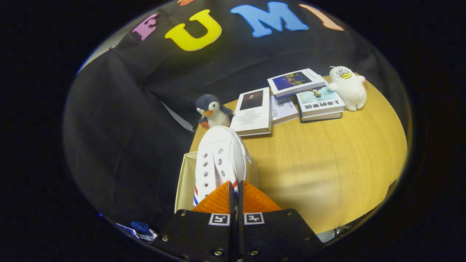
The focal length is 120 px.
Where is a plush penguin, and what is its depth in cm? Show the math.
Pixel: (216, 113)
Edge pixels: (197, 110), (232, 110)
Apparent size = 232 - 197 = 35 px
Actual size: about 15.2 cm
Distance from the camera = focal length * actual size / apparent size = 120 * 15.2 / 35 = 52.1 cm
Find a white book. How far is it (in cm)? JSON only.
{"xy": [251, 121], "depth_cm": 45.2}
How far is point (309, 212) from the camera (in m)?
0.225
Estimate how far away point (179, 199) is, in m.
0.279
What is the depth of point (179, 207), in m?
0.263
